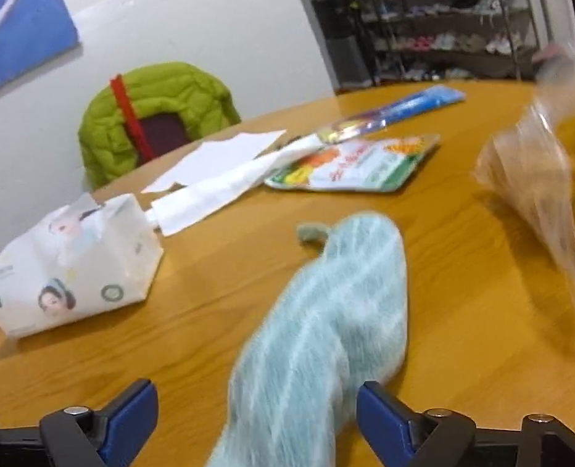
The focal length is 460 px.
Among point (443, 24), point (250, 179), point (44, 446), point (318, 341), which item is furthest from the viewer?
point (443, 24)

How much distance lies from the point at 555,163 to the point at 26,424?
36.4cm

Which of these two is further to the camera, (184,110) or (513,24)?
(513,24)

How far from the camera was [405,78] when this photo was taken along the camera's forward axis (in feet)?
11.336

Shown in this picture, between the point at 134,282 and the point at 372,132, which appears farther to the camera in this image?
the point at 372,132

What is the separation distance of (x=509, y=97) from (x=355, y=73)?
3.560 meters

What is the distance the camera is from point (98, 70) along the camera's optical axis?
1455mm

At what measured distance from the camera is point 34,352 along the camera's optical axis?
0.356 meters

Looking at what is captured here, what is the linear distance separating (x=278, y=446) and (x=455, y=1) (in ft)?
10.539

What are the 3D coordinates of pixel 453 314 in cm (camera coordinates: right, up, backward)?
(9.1, -4.2, -23.8)

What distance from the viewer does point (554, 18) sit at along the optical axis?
217.3cm

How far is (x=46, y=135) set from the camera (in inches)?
56.66

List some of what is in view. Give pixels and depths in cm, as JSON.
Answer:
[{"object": "green jacket", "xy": [155, 106], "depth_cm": 140.3}, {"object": "white tissue pack", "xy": [74, 272], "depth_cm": 34.2}, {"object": "snack packet", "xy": [352, 165], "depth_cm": 43.8}, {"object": "light blue striped cloth", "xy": [309, 328], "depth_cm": 17.5}, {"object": "wooden table", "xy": [494, 402], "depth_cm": 18.1}]

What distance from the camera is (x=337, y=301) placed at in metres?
0.193

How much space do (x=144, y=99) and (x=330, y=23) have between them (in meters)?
2.792

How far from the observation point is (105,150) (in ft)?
4.536

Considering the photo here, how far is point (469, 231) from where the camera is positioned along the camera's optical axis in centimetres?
29.9

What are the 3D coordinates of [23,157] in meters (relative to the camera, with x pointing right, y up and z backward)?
(-0.919, 0.294, -1.424)
